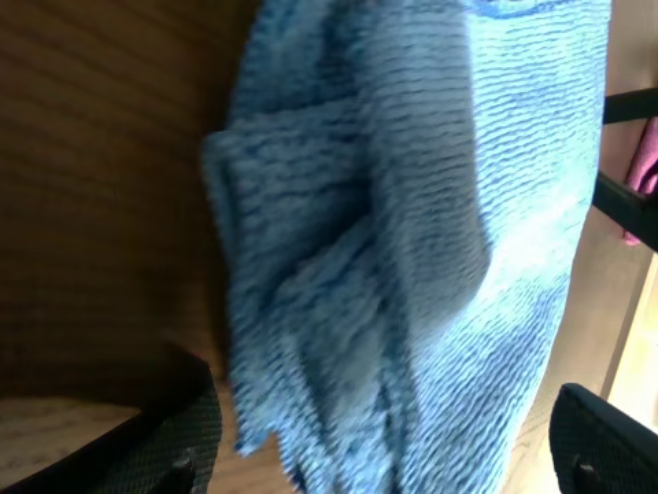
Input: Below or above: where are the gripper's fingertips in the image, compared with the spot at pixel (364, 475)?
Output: above
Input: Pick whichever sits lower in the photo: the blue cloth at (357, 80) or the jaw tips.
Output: the jaw tips
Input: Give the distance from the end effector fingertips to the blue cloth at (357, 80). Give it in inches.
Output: 3
